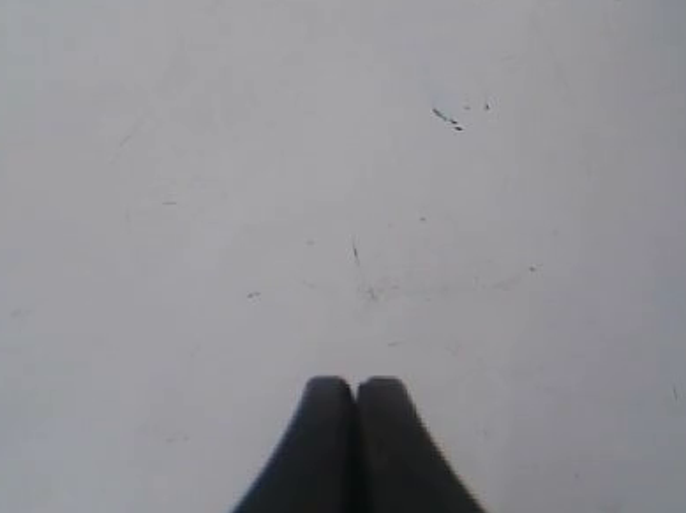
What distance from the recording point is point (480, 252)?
0.29m

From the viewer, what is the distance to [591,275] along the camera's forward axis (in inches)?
11.42

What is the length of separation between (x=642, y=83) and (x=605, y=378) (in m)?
0.15

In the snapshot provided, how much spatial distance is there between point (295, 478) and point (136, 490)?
15.8 centimetres

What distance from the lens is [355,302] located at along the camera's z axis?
0.912ft

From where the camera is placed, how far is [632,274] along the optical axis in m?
0.29

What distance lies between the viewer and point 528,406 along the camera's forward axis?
0.26 m

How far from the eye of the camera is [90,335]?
26.5 centimetres

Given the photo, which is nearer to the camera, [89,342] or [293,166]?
[89,342]

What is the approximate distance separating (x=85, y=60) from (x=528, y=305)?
201 millimetres

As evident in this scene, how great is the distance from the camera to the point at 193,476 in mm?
235

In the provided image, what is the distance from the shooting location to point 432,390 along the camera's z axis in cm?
25.7

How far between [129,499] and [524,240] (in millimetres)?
152

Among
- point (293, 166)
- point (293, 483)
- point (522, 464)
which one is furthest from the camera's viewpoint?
point (293, 166)

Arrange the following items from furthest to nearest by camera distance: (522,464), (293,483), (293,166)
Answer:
(293,166), (522,464), (293,483)

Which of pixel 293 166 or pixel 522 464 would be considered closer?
pixel 522 464

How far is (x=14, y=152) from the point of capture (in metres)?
0.31

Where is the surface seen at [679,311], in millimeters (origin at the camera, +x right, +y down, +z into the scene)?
(109, 17, 283)

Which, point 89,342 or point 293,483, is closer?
point 293,483

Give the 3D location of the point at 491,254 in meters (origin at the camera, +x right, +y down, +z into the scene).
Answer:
(0.050, -0.001, 0.294)

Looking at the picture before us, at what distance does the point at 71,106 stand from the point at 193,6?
0.08 metres

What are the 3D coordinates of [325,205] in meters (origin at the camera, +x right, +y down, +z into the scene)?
(-0.006, -0.018, 0.306)

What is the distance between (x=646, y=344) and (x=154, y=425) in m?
0.15
